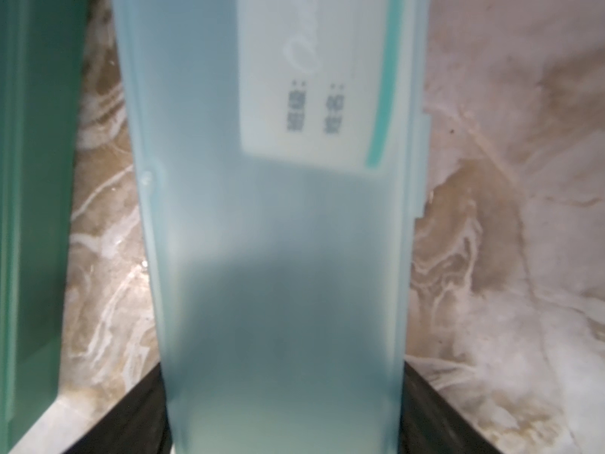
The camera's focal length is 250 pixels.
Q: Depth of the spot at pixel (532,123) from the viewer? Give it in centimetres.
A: 8.4cm.
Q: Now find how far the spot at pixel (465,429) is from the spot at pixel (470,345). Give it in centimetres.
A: 4.0cm.
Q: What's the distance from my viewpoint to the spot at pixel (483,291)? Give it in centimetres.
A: 9.5cm.
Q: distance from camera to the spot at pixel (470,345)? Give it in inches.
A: 3.9in.
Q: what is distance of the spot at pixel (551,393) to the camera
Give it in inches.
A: 4.1in.
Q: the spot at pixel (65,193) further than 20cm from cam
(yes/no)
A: No.
